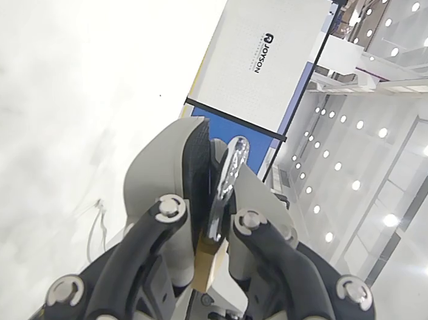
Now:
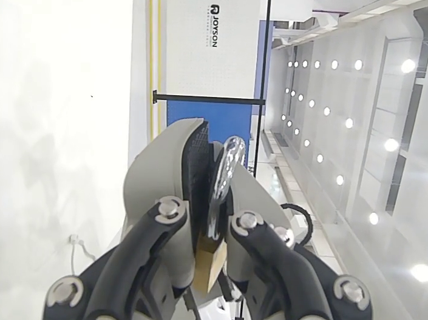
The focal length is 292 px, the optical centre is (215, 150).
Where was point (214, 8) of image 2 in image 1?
[268, 37]
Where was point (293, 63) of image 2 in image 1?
[320, 110]
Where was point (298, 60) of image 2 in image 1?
[327, 109]
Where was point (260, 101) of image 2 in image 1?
[282, 137]
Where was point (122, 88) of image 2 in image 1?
[181, 94]
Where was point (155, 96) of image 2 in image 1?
[186, 100]
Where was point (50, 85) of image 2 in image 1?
[136, 78]
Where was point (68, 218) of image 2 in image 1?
[98, 201]
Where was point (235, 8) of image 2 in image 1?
[287, 43]
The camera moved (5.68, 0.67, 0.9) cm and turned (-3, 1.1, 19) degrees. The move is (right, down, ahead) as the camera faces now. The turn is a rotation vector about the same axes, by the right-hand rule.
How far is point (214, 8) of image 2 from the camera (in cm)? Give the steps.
Match in image 1: (268, 37)
Lens distortion: small
With the camera's turn undone = (268, 37) rotated by (3, -1.1, -19) degrees = (220, 9)
Disparity in x = 220 − 214 = 6 px, too small to triangulate
Depth ≈ 273.8 cm
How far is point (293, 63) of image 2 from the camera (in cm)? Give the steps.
Match in image 1: (320, 110)
Lens distortion: small
With the camera's turn undone = (320, 110) rotated by (3, -1.1, -19) degrees = (294, 63)
Disparity in x = 294 − 293 = 1 px, too small to triangulate
Depth ≈ 1122.1 cm
